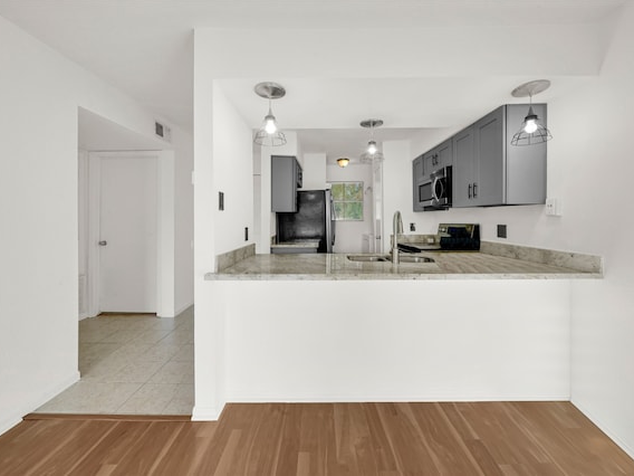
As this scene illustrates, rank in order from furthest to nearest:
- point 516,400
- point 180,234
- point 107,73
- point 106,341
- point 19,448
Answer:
point 180,234 > point 106,341 > point 107,73 > point 516,400 > point 19,448

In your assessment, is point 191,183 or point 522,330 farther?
point 191,183

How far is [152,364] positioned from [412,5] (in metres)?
3.15

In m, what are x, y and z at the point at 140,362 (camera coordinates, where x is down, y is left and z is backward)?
(1.06, 1.50, -2.87)

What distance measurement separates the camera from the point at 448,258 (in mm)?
2580

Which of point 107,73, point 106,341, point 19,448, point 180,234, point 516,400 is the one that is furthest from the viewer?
point 180,234

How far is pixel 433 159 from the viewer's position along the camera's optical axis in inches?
153

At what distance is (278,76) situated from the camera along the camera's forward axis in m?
1.98

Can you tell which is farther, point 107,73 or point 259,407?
point 107,73

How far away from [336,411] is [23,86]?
281 cm

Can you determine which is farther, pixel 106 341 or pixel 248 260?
pixel 106 341

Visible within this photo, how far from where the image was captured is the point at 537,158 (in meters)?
2.38

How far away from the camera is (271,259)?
2536 millimetres

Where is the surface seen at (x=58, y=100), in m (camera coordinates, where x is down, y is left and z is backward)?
(-0.96, 1.80, -2.36)

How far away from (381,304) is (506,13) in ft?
6.00

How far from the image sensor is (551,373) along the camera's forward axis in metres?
2.16

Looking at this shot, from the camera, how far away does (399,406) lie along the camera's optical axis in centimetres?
215

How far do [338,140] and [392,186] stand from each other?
102 centimetres

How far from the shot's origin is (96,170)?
13.6 ft

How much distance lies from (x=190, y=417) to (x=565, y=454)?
2075 mm

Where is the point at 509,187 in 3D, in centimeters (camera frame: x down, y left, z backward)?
(-37, -141, -243)

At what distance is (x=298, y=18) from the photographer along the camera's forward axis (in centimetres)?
189

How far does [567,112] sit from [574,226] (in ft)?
2.48
